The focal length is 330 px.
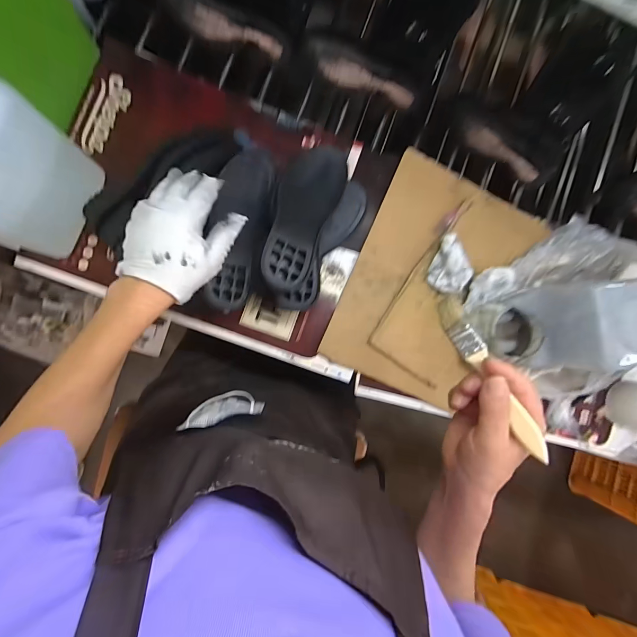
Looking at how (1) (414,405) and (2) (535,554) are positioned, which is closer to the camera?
(1) (414,405)

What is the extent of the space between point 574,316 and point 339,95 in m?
0.469

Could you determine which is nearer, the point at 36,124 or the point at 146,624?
the point at 146,624

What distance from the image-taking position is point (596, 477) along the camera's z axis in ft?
4.033

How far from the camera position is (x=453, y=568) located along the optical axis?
0.329 meters

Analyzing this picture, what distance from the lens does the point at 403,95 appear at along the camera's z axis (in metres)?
0.498

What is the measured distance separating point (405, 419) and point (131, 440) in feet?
2.964

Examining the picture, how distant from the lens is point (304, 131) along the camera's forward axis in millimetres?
480

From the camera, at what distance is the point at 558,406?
48.1 cm

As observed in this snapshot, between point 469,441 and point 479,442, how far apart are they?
0.037 ft

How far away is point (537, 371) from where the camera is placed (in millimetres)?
469

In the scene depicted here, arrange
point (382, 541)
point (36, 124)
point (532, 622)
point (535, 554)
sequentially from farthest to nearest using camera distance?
point (535, 554) → point (532, 622) → point (36, 124) → point (382, 541)

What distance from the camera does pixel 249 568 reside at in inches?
7.14

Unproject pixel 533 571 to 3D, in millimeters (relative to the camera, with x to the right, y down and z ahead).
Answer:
(941, 1103, 1451)

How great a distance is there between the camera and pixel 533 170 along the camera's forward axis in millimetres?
519

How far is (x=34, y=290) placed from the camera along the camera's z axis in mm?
1046

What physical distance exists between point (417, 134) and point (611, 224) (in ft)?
1.265

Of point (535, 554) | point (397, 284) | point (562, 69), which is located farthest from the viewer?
point (535, 554)

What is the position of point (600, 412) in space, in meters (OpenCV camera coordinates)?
(0.437, 0.146, 0.515)

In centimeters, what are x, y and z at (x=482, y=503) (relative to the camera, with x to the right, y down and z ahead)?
(14.5, 16.4, 29.4)

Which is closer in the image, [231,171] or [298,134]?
[231,171]

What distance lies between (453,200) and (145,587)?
1.672 feet

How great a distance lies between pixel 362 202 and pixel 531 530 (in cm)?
169.4
